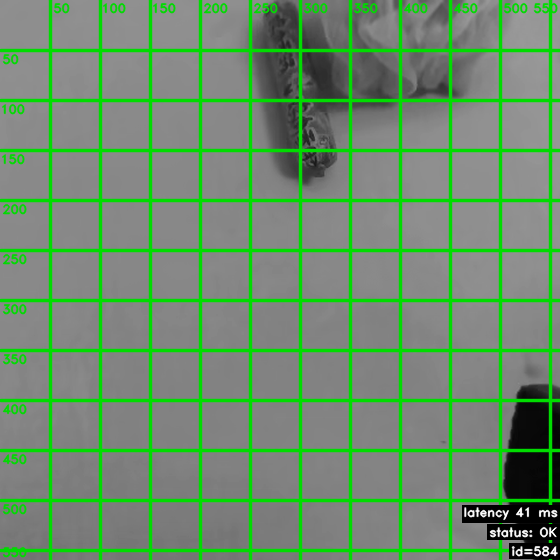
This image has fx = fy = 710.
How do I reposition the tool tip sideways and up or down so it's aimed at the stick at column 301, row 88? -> right by 6.6 centimeters / up by 0.1 centimeters
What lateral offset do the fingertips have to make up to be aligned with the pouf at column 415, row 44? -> right by 13.3 centimeters
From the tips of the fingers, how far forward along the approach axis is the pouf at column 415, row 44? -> 37.3 centimeters
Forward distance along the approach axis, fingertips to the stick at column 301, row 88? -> 39.1 centimeters
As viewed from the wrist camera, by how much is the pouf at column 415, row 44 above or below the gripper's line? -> up by 3.0 centimeters
